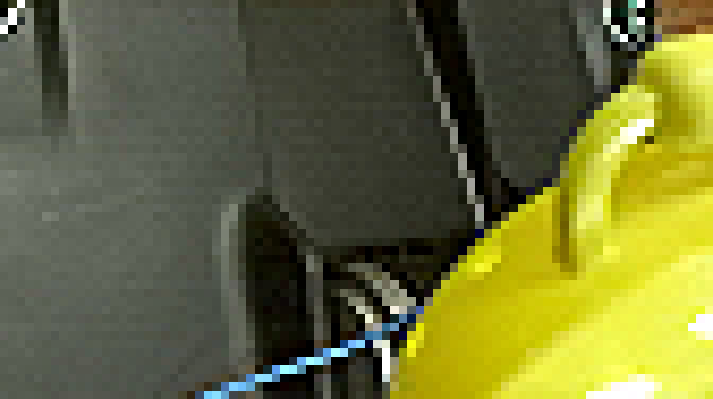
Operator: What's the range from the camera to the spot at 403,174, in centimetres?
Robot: Approximately 59.8 centimetres
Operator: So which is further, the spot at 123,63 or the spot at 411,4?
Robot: The spot at 411,4
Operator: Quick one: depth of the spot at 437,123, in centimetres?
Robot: Approximately 63.0 centimetres
